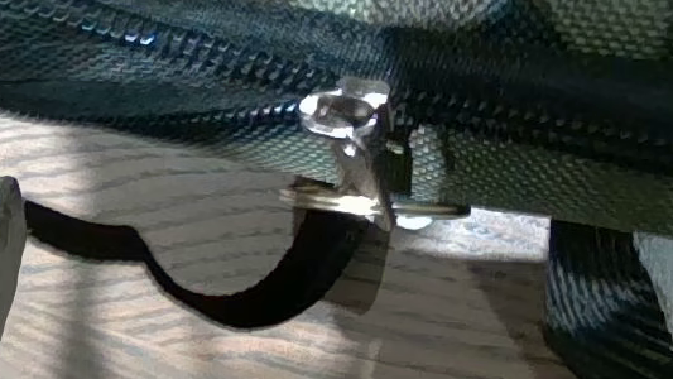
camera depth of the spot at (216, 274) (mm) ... 291
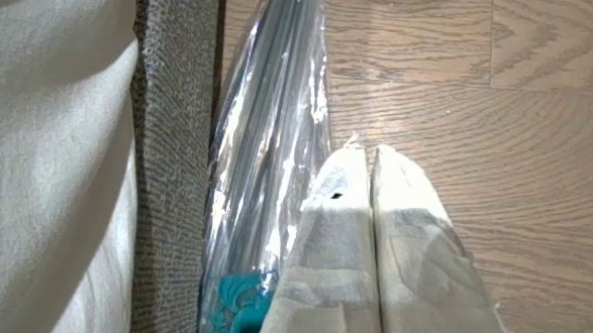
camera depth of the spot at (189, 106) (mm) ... 424
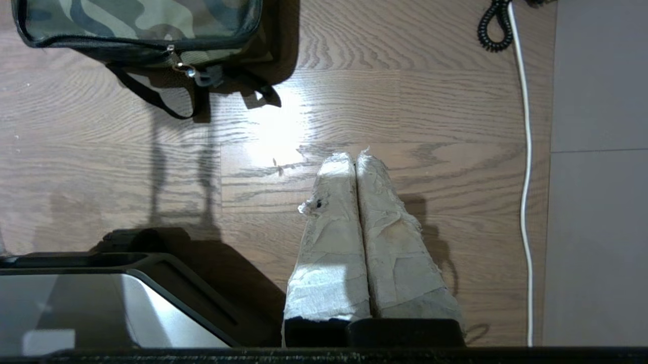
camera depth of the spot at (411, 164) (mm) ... 595
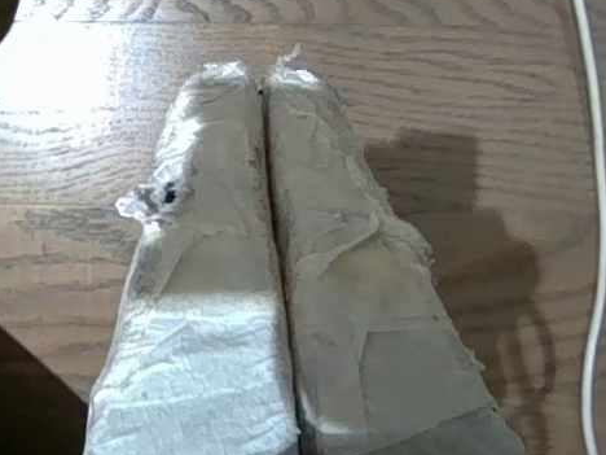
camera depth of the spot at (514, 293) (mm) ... 636
